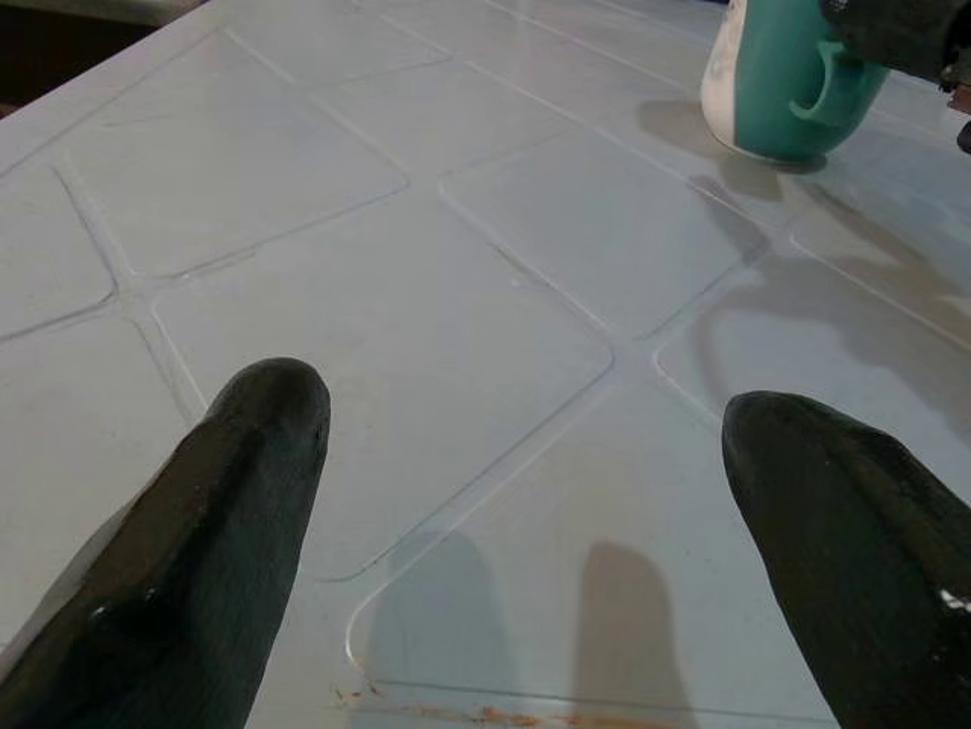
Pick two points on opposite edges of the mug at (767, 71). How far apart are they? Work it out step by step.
True span ≈ 7.8 cm
Endpoints: (711, 52), (868, 106)
Span in the image = √((868 − 711)² + (106 − 52)²) = 166 px
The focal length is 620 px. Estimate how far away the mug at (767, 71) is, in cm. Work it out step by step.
Distance from the camera = focal length × true span / span in the image = 620 × 7.8 / 166 = 29.1 cm
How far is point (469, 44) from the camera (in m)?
0.375
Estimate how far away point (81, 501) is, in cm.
12.1
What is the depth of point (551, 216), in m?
0.229
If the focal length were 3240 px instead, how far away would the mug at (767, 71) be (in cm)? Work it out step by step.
Distance from the camera = focal length × true span / span in the image = 3240 × 7.8 / 166 = 152.2 cm
